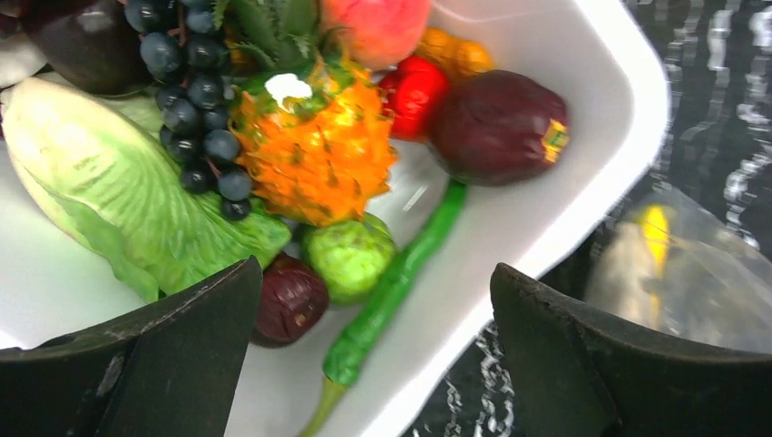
[request] Sideways move to line up with the white rectangular plastic tub near (572, 43), please. Use centimeters. A rough figure will do. Spell it out.
[reply] Ten centimetres right.
[request] What forward advance puts the fingertips level with the white rectangular plastic tub near (572, 43) (centimeters)? A rough figure will do. Spell it out.
[reply] Thirteen centimetres.
